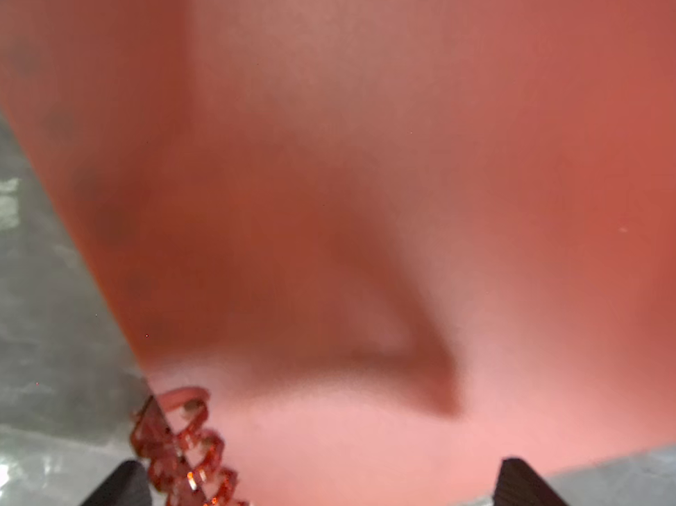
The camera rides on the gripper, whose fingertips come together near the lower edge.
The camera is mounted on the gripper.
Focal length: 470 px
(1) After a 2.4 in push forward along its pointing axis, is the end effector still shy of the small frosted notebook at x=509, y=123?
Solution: No.
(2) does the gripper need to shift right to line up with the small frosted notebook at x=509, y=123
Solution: Yes.
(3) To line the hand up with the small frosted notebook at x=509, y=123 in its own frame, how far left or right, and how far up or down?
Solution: Right by 1.4 in, up by 2.5 in.
